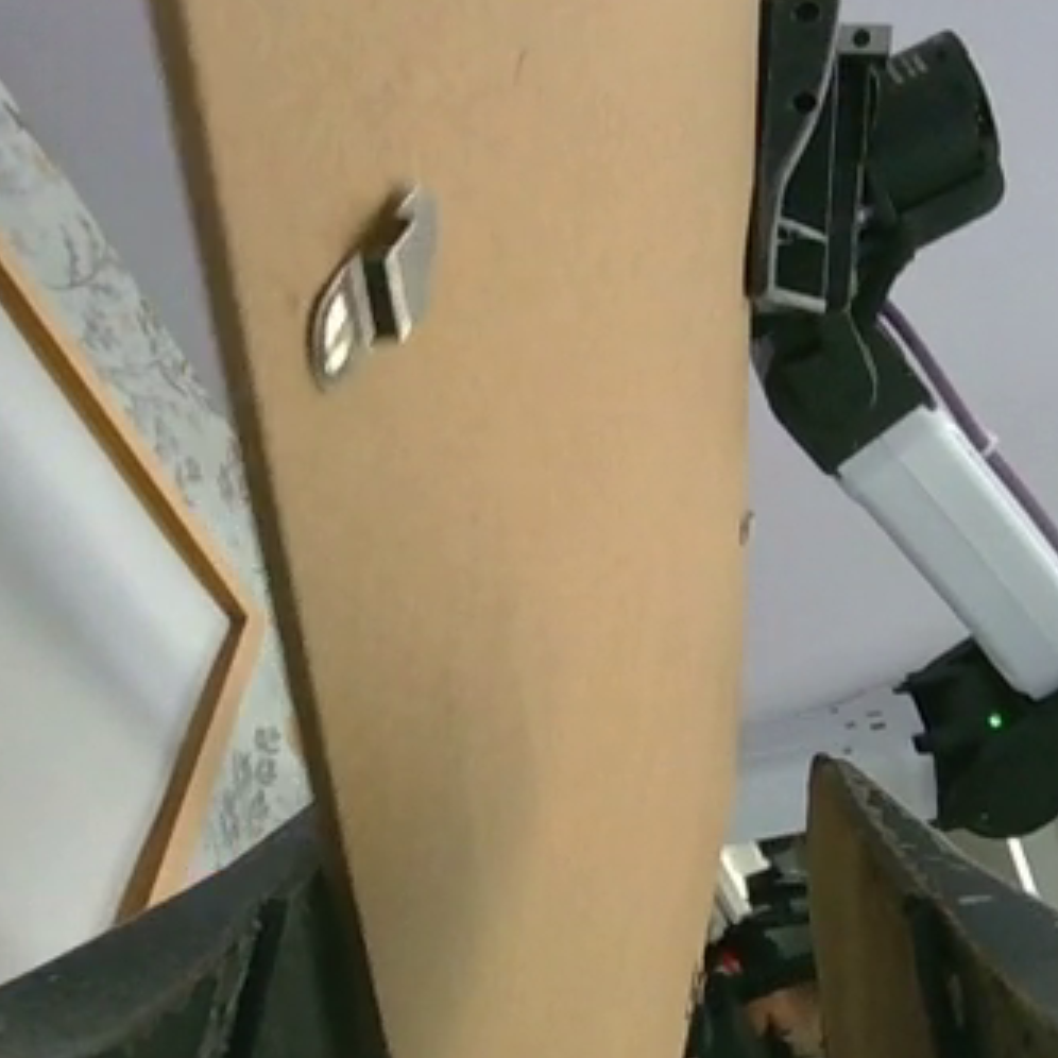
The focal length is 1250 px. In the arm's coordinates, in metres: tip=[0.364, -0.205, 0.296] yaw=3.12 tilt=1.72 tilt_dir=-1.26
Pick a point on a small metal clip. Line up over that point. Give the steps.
Small metal clip: at (374, 304)
Where the gripper would land: left of the picture
Gap right in the picture ~ -0.067 m (measured in the arm's xy plane; from this camera angle, the point appears right of the landing spot)
Gap up in the picture ~ -0.037 m
Picture right, in the arm's axes = (cos(yaw), sin(yaw)) = (cos(3.12), sin(3.12)) = (-1.000, 0.022)
Picture up, in the arm's axes = (-sin(yaw), cos(yaw)) = (-0.022, -1.000)
Move = gap right * picture right + gap up * picture up = -0.067 * (-1.000, 0.022) + (-0.037) * (-0.022, -1.000) = (0.068, 0.036) m
Goal = tip + move = (0.364, -0.205) + (0.068, 0.036) = (0.432, -0.169) m
Length of the move = sqrt(0.068**2 + 0.036**2) = 0.077 m
Already lined up (within 0.02 m)? 0.077 >= 0.02, so no
